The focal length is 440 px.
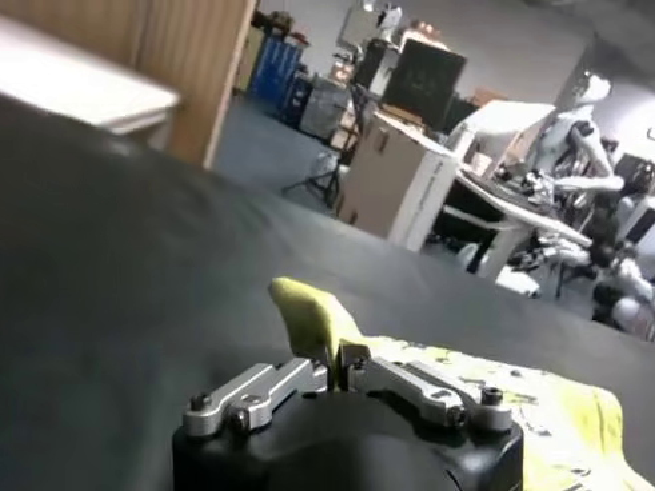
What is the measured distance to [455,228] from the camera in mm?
3962

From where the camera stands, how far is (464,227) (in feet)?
12.899

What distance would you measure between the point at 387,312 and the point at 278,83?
7.317 meters

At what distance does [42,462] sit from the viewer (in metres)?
0.175

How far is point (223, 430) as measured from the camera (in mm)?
159

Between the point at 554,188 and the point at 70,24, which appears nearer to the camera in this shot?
the point at 70,24

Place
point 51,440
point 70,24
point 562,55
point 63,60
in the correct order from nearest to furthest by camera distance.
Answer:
point 51,440 < point 63,60 < point 70,24 < point 562,55

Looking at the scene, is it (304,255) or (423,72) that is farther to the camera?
(423,72)

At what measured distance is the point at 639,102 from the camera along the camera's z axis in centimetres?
668.3

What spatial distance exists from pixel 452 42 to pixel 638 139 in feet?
10.557

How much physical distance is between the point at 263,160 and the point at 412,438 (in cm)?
403.1

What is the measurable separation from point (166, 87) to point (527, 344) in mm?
963

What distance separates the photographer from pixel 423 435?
0.154 m

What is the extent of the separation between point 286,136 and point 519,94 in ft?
13.319

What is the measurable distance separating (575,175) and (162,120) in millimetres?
2570

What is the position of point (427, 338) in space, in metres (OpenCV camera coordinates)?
(0.093, 0.087, 0.412)

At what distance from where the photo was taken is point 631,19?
6439 millimetres

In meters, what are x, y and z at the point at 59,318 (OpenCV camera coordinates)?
(-0.156, 0.042, 0.248)

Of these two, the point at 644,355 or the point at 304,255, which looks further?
the point at 644,355

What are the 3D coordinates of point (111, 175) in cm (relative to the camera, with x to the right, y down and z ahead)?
(-22.7, -7.3, 45.1)

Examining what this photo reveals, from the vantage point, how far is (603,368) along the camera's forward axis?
516mm

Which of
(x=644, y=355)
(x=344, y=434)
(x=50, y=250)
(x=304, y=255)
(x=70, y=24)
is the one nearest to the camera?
(x=344, y=434)

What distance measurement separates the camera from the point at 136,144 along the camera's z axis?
562mm
